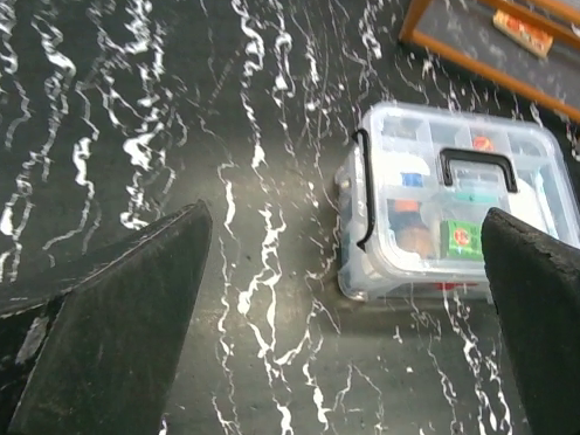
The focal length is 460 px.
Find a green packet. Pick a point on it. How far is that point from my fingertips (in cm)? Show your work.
Where the fingertips would meet: at (343, 217), depth ≈ 14.9 cm
Green packet: at (460, 236), depth ≈ 39.4 cm
Forward = object depth − fingertip depth = 39.4 − 14.9 = 24.5 cm
Right of the fingertips ≈ 9.7 cm
Down from the fingertips ≈ 4.8 cm
Total distance = √(forward² + right² + down²) = √(24.5² + 9.7² + 4.8²) = 26.8 cm
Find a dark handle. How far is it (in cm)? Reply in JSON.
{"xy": [449, 154], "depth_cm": 42.9}
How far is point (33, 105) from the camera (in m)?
0.47
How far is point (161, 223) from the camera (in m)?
0.12
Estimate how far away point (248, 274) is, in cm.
45.2
